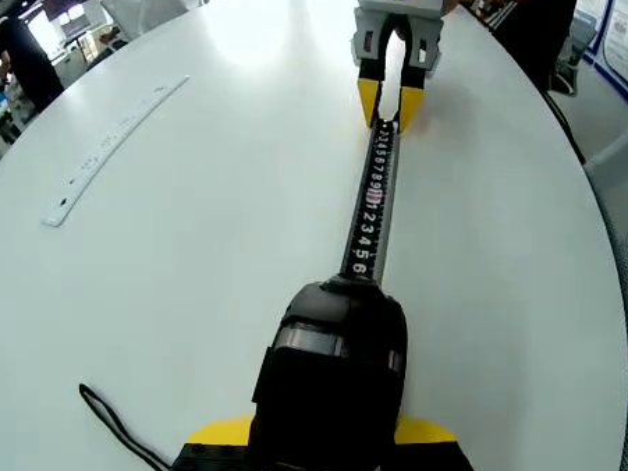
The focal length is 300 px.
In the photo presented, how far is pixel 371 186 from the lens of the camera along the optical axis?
222 mm

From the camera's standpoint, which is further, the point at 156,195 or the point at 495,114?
the point at 495,114

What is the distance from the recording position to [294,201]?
0.226 meters

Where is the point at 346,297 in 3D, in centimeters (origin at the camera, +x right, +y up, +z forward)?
(1.0, -1.9, 9.0)

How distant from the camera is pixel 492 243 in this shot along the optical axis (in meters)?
0.196

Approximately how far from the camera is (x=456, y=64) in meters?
0.393

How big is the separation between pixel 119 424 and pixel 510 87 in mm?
620

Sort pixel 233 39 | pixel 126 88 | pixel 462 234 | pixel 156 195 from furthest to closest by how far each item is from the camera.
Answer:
pixel 233 39 > pixel 126 88 > pixel 156 195 > pixel 462 234

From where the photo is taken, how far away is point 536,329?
6.09 inches

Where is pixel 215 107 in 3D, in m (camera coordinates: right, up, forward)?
(-0.121, 0.157, 0.324)

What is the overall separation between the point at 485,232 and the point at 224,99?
323 millimetres

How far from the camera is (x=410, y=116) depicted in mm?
251

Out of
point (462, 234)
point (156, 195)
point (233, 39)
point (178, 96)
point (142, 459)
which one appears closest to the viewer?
point (142, 459)

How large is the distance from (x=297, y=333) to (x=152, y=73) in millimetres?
599

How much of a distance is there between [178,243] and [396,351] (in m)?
0.187

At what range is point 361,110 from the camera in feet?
0.973

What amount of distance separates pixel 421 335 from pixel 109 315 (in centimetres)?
22.3

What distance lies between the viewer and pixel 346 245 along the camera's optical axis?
20.1 centimetres

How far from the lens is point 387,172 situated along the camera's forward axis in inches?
9.08

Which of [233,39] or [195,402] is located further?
[233,39]

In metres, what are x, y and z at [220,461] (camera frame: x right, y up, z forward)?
(-0.030, -0.065, 0.066)

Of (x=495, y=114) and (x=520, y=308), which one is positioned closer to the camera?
(x=520, y=308)
